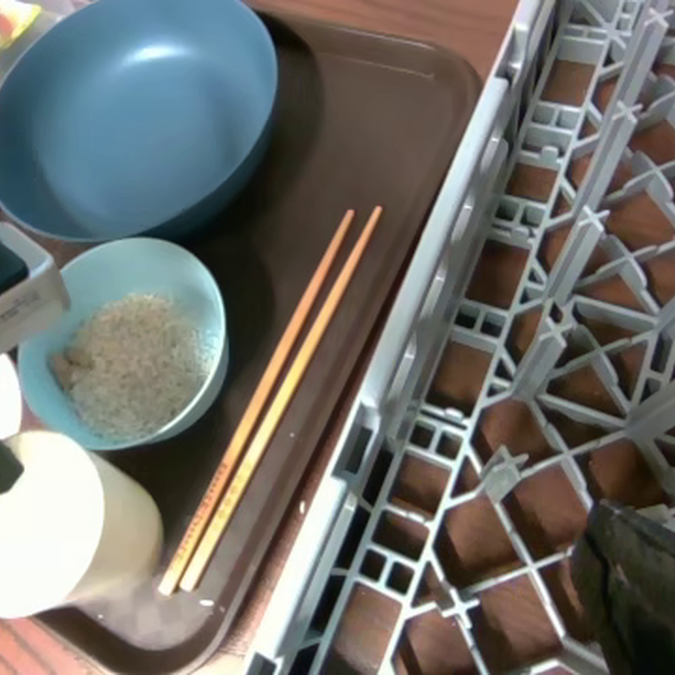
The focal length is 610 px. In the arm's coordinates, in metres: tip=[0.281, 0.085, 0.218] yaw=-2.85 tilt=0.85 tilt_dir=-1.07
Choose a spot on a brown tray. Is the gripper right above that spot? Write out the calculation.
Brown tray: pixel (377, 94)
Going straight down, the gripper lands at: (375, 580)
Error right in the picture ≈ 0.021 m
Error up in the picture ≈ 0.295 m
Picture right, in the arm's axes = (cos(yaw), sin(yaw)) = (cos(-2.85), sin(-2.85)) = (-0.958, -0.287)
Picture up, in the arm's axes = (-sin(yaw), cos(yaw)) = (0.287, -0.958)
Move = error right * picture right + error up * picture up = 0.021 * (-0.958, -0.287) + 0.295 * (0.287, -0.958) = (0.065, -0.289) m
Goal = tip + move = (0.281, 0.085) + (0.065, -0.289) = (0.346, -0.204) m
Length of the move = sqrt(0.065^2 + (-0.289)^2) = 0.296 m
Lined up (within 0.02 m)? 0.296 >= 0.02, so no
